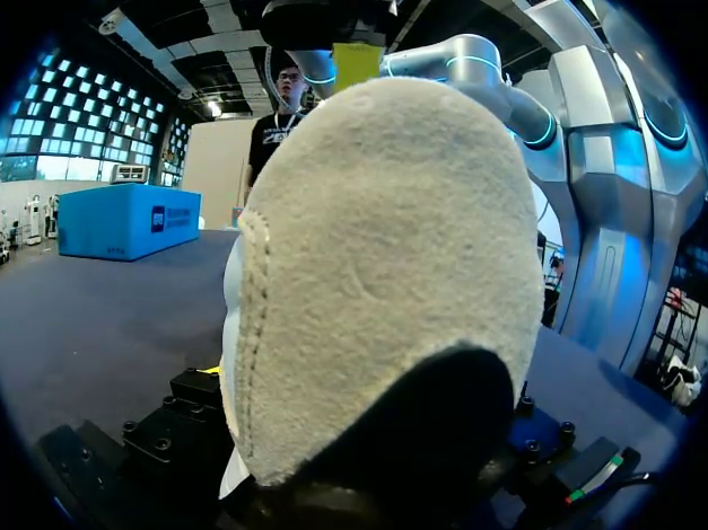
In the real scene, the spot at pixel x=314, y=127 and the spot at pixel x=344, y=326 are separated by 3.9 cm, point to point.
In the real scene, the spot at pixel x=368, y=244 and the spot at pixel x=168, y=309 are separated by 23.3 cm, point to point.
In the real scene, the spot at pixel x=337, y=162 and the spot at pixel x=175, y=296 are separated by 26.3 cm, point to point.
The spot at pixel x=344, y=326 appears at a camera distance of 3.8 cm.
The photo places the spot at pixel x=368, y=244 at a depth of 4.0 cm.
The distance from the camera to the spot at pixel x=337, y=162 is 4.2 cm.
